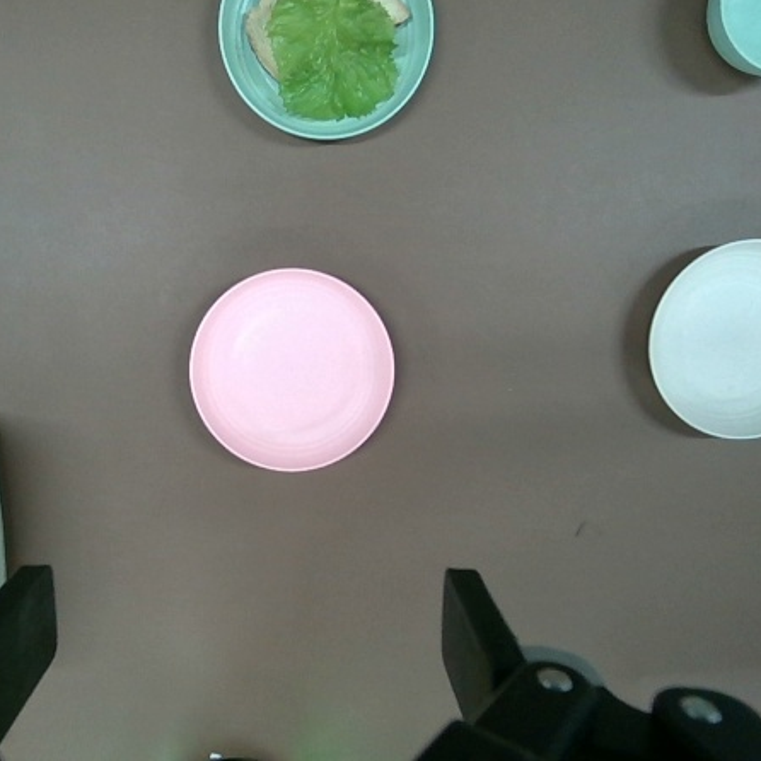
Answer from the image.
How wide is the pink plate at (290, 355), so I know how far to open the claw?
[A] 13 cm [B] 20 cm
B
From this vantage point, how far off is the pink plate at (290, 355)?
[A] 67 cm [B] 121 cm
A
